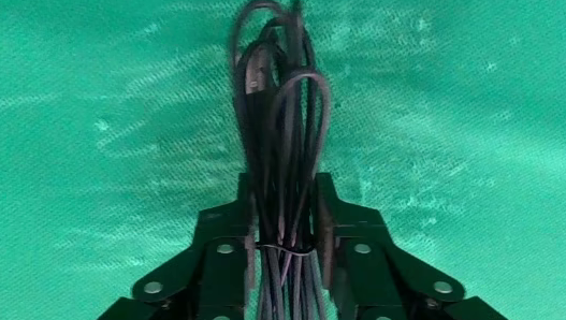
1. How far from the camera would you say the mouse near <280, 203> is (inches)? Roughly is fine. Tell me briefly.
The depth of the mouse near <280, 203> is 5 inches.
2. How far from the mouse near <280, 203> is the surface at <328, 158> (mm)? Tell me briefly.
A string stretched from the surface at <328, 158> to the mouse near <280, 203> would measure 39 millimeters.
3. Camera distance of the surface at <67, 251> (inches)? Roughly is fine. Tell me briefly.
From the lens, the surface at <67, 251> is about 6 inches away.
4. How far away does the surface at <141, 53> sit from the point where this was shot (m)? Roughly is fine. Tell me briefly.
The camera is separated from the surface at <141, 53> by 0.15 meters.
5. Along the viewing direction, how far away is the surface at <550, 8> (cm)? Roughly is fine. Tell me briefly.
From the viewpoint of this photo, the surface at <550, 8> is 17 centimeters away.
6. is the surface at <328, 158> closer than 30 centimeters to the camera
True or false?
True.
